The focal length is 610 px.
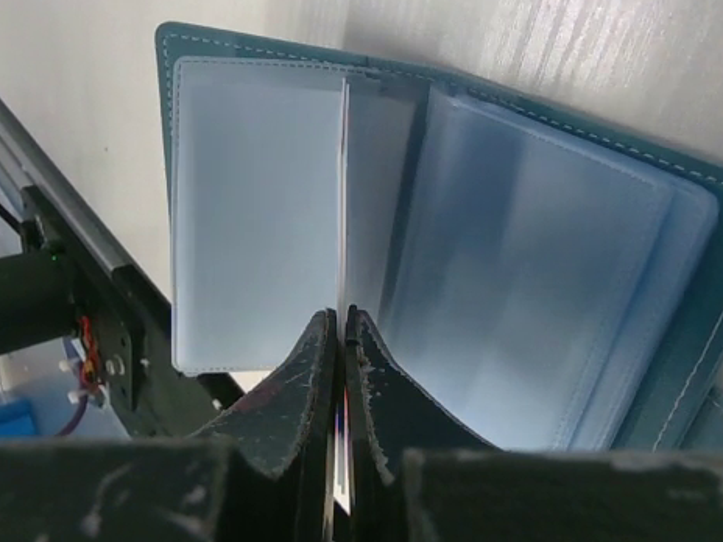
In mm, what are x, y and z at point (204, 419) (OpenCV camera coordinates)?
(-81, 77, 320)

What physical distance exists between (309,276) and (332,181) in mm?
30

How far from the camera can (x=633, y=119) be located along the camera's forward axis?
11.8 centimetres

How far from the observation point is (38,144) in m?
0.434

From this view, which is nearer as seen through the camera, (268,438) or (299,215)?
(268,438)

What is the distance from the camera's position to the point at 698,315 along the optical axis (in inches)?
4.46

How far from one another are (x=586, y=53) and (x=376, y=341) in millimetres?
72

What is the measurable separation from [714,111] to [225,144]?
107 mm

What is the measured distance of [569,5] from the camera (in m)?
0.122

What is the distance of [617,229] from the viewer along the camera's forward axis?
0.389 ft

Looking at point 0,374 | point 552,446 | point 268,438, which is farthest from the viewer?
point 0,374

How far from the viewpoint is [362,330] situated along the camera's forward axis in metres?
0.125

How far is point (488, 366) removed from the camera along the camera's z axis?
0.501ft

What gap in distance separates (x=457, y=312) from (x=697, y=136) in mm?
68

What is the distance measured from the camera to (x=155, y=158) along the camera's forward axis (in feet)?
0.952

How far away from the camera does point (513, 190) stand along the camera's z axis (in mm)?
134

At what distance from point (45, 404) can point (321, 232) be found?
555 mm

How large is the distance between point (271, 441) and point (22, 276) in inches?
14.50

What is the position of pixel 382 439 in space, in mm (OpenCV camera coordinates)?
(3, 21, 76)

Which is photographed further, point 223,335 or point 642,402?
point 223,335

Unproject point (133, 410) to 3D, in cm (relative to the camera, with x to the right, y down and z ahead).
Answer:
(-14.5, 8.8, 39.0)

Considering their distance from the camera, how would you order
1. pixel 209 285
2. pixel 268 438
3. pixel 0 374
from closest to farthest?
pixel 268 438, pixel 209 285, pixel 0 374

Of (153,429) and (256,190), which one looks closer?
(256,190)
